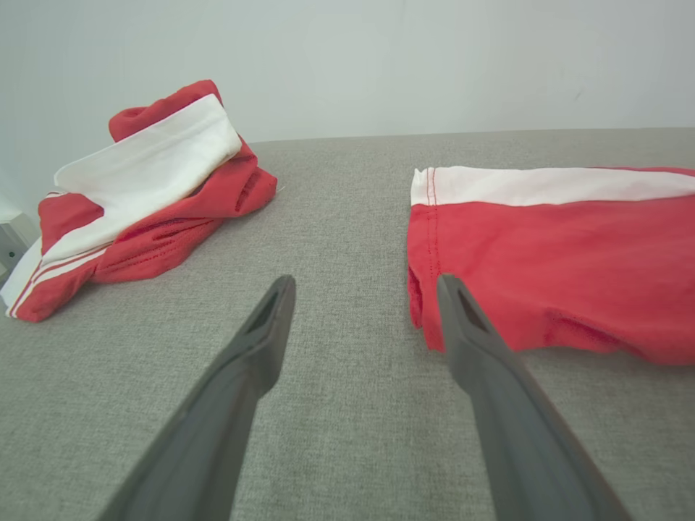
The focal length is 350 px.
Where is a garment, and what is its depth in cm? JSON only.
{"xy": [154, 190], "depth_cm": 26.9}
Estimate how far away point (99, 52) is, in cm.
58.5
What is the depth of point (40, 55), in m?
0.59
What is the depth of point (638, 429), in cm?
15.0
